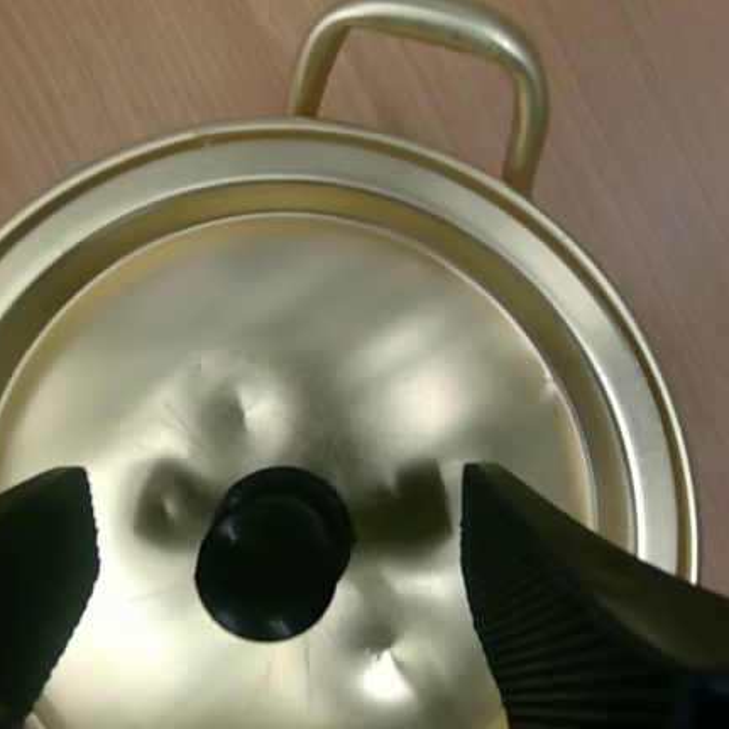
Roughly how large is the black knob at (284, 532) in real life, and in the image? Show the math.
Physical size ≈ 3.0 cm
Endpoints: (236, 634), (312, 475)
Size in the image = √((312 - 236)² + (634 - 475)²) = 176 px
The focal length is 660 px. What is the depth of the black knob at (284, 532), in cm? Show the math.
Depth = focal length · physical size / size in the image = 660 · 3.0 / 176 = 11.2 cm
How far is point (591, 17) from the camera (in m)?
0.220
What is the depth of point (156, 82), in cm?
22.6
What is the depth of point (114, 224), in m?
0.149
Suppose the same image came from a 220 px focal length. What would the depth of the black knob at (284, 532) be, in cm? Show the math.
Depth = focal length · physical size / size in the image = 220 · 3.0 / 176 = 3.8 cm
